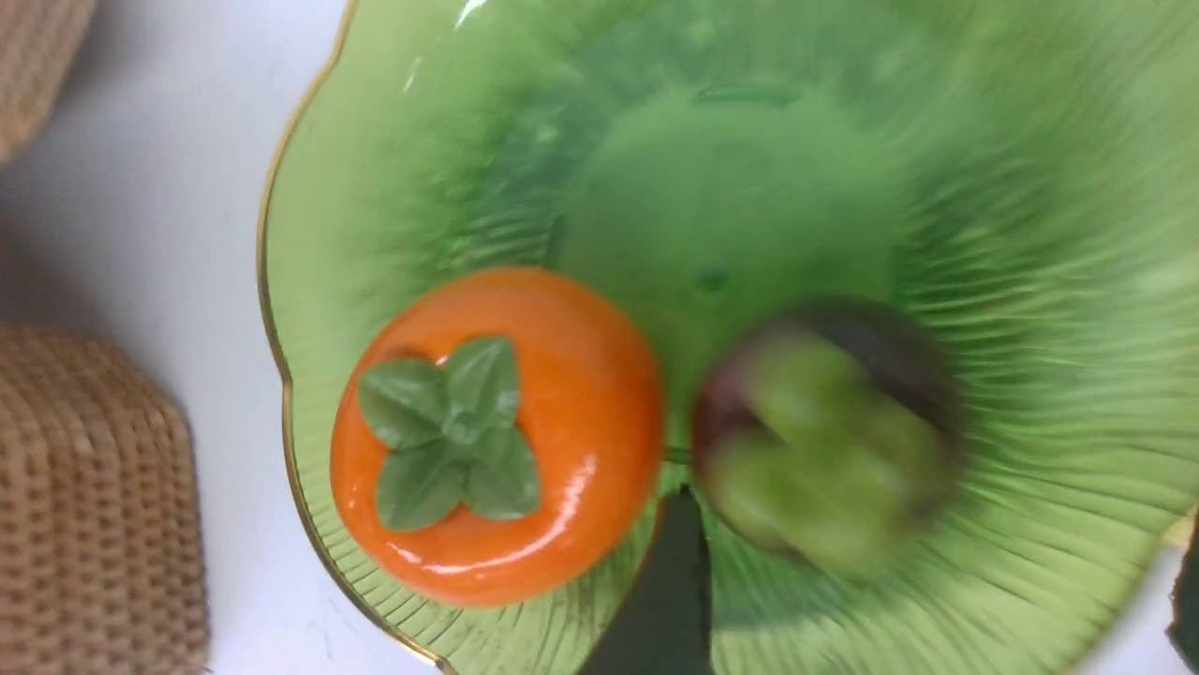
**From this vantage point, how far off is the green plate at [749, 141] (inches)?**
about 9.4 in

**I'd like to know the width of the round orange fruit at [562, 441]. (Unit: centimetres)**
about 7.7 cm

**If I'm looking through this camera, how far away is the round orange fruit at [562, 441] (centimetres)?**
about 19.5 cm

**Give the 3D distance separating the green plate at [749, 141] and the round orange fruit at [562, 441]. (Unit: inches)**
about 4.1 in

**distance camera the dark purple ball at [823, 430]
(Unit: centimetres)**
about 16.5 cm

